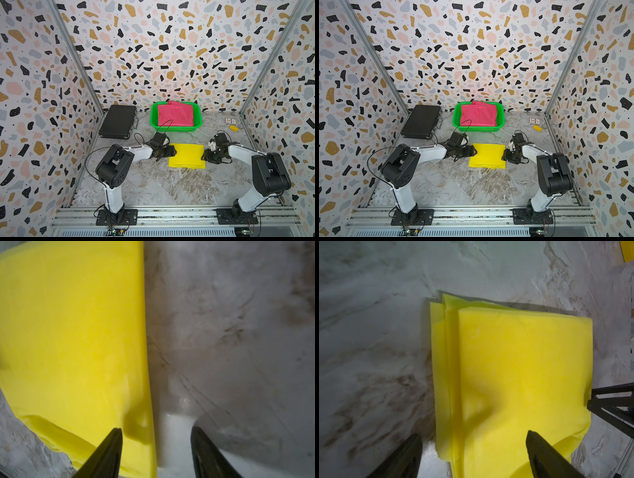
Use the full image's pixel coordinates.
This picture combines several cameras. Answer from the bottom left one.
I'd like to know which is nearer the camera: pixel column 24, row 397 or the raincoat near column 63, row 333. the raincoat near column 63, row 333
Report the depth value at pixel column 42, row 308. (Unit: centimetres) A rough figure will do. 11cm
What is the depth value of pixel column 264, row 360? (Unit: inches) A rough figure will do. 3in
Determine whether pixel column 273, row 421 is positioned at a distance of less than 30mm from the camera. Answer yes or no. no
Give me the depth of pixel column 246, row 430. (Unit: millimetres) 81mm
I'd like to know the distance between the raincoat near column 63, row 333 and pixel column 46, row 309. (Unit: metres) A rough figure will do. 0.02m
